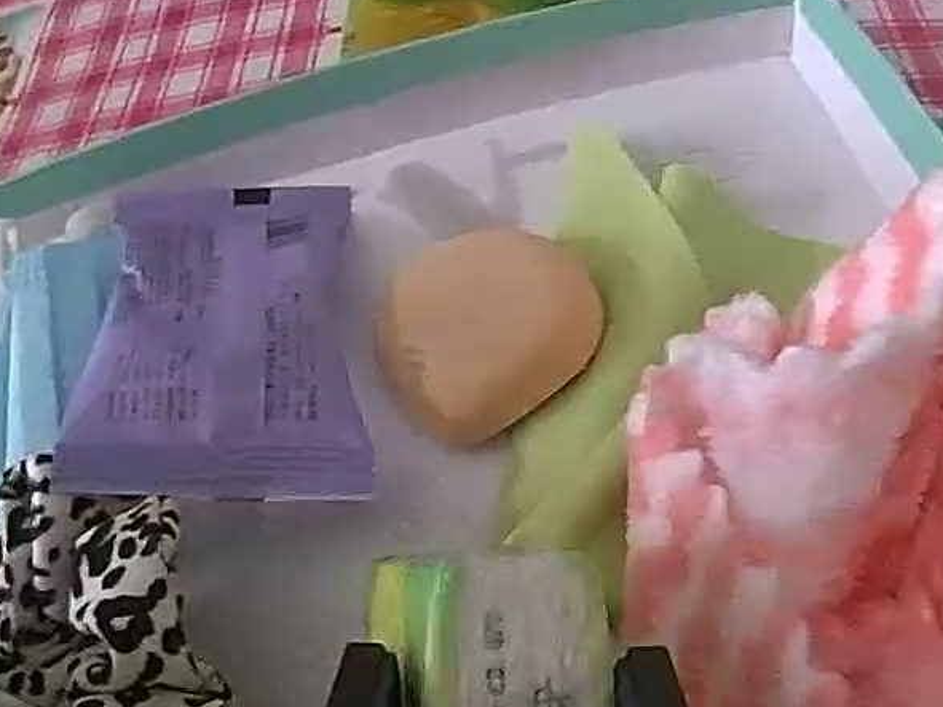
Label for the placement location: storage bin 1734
Operator: The fluffy pink-and-white cloth at (875, 473) or the purple sachet at (220, 358): which one is farther away from the camera?
Robot: the purple sachet
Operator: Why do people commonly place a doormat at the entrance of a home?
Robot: A doormat allows people to wipe dirt and moisture from their shoes before entering.
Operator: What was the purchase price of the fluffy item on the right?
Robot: The price cannot be determined from the photo.
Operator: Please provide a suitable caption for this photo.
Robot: A gripper holds a small packet above a shallow box containing assorted soft items and a purple sachet.
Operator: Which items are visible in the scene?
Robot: Purple sachet, peach rounded object, green fabric-like piece, fluffy pink-and-white cloth, spotted black-and-white fabric, light blue item, green-and-clear packet, box, checked cloth
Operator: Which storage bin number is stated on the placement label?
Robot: The placement label states storage bin 1734.
Operator: In the real world, how wide is the peach sponge at (492, 350)?
Robot: 0.05 m
